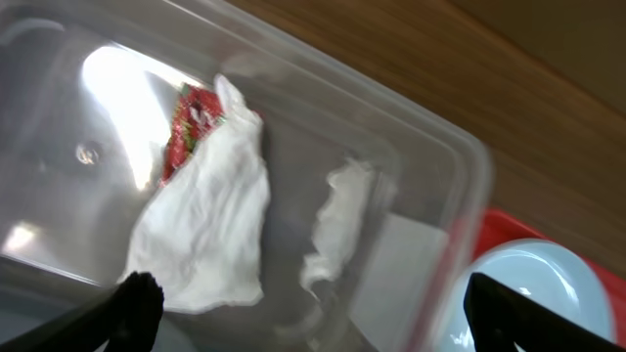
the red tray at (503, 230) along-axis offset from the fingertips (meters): 0.16
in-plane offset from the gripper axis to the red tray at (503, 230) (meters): right 0.17 and down 0.09
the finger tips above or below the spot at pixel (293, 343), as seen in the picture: above
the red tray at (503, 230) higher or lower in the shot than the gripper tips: higher
